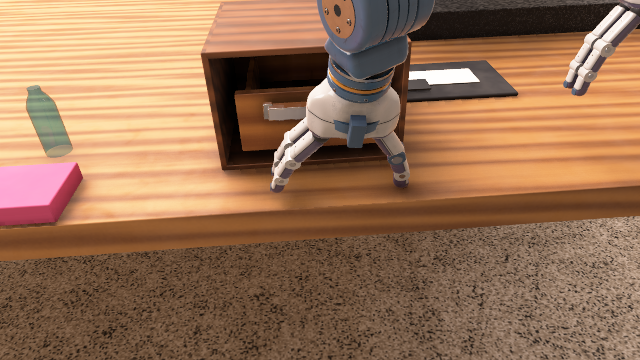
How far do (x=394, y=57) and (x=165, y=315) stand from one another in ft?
3.884

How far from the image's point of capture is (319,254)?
1521mm

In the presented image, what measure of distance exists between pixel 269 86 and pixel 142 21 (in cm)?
65.0

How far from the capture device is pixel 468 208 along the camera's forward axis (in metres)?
0.557

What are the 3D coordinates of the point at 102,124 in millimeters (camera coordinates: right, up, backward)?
(-342, 87, -727)

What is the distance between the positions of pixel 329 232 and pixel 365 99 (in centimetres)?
20.7

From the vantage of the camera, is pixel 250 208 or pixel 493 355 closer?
pixel 250 208

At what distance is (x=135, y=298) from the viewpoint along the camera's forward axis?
139.2 cm

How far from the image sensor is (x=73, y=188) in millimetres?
575

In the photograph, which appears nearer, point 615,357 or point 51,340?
point 615,357

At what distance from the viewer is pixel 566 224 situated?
160.4cm

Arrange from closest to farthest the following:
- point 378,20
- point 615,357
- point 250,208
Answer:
1. point 378,20
2. point 250,208
3. point 615,357

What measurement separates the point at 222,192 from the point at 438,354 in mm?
886

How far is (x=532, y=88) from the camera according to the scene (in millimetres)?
786

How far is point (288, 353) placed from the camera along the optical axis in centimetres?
122.2

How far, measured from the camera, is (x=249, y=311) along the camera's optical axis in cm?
133.9

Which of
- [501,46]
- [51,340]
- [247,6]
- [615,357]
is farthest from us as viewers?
[51,340]

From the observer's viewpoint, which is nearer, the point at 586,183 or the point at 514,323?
the point at 586,183

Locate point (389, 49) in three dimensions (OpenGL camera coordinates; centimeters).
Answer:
(5.8, 10.9, -38.5)

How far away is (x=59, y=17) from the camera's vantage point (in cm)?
124.0

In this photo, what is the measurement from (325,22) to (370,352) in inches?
40.71

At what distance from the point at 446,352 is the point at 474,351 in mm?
73

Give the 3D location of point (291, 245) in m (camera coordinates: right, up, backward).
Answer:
(-0.096, -0.221, -1.560)
